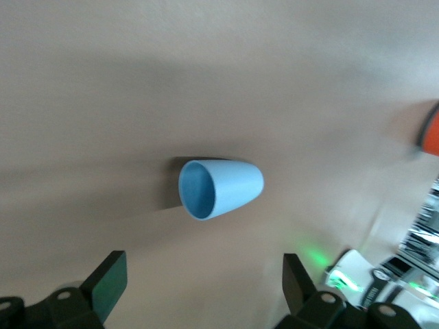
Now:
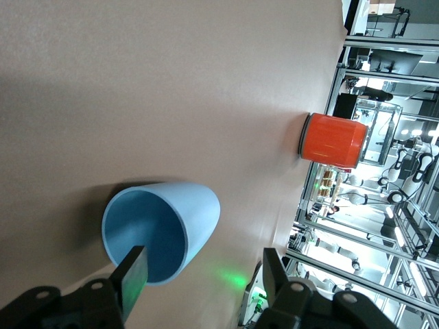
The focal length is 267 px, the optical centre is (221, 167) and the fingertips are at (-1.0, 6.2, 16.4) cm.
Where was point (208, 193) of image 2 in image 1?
[253, 171]
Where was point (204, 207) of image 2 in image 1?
[239, 180]
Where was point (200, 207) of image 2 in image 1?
[235, 180]
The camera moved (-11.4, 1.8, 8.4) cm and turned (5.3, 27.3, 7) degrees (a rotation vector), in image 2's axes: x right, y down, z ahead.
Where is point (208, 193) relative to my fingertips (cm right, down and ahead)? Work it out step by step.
In image 1: (253, 171)
Lens distortion: small
With the camera's turn undone = (253, 171) rotated by (-5.3, -27.3, -7) degrees = (123, 201)
Disparity in x = 123 − 208 = -85 px
Pixels from centre = 123 − 221 = -98 px
Depth = (focal length × move right − pixels from centre × move ahead) / disparity = (267 × (-11.4) − (-98) × 8.4) / (-85) = (-3043.8 − (-823.2)) / (-85) = -2220.6 / (-85) = 26.1 cm
Right of the camera = (x − centre x) × depth / focal length = (208 − 221) × 26.1 / 267 = -1.3 cm
Down from the camera = (y − centre y) × depth / focal length = (193 − 167) × 26.1 / 267 = 2.5 cm
From the fingertips = (right, down, depth) − fingertips = (-1.3, 2.5, 26.1) − (-1.0, 6.2, 16.4) = (-0.3, -3.7, 9.7) cm
Would closing now pinch that exact spot? no
